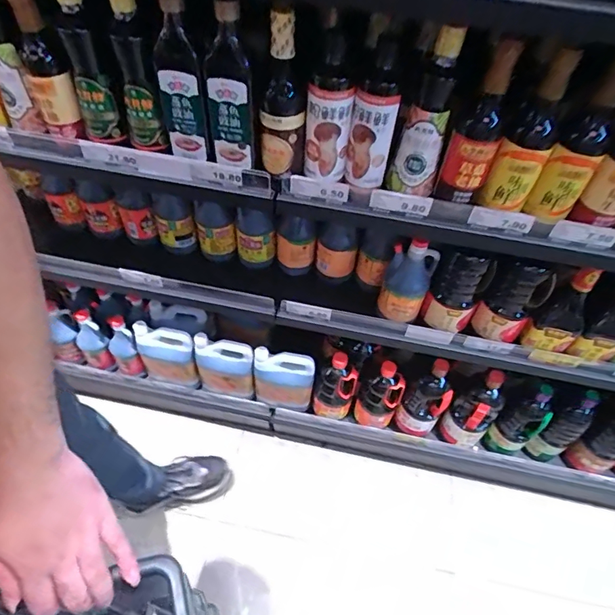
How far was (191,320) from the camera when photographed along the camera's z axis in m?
1.148

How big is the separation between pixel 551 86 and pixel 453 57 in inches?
5.14

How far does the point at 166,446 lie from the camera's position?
51.20 inches

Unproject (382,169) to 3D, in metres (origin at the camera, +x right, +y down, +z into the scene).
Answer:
(0.111, -0.204, 0.667)

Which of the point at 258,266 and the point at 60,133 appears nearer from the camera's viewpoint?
the point at 60,133

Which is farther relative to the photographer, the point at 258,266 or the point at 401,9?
the point at 258,266

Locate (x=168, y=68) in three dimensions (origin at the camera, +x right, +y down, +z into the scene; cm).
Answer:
(-18.6, -31.9, 60.3)

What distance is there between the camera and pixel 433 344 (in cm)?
91.7

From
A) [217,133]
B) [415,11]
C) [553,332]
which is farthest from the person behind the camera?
[553,332]

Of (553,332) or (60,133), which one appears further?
(553,332)

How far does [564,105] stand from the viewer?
0.712 m

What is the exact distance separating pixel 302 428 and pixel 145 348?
0.459 metres

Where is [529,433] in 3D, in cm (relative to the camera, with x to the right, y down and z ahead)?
(52.1, 29.7, 105.9)

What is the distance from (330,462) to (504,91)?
100.4 centimetres

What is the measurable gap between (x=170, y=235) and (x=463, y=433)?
2.732 ft

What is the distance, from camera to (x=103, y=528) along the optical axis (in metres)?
0.407

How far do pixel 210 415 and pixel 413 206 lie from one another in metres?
0.876

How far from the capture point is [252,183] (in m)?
0.702

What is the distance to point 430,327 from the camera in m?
0.894

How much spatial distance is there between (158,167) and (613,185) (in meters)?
0.659

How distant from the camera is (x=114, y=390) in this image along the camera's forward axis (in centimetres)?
128.1

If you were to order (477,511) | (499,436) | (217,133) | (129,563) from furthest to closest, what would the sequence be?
(477,511) → (499,436) → (217,133) → (129,563)

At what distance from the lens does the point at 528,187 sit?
62.7cm
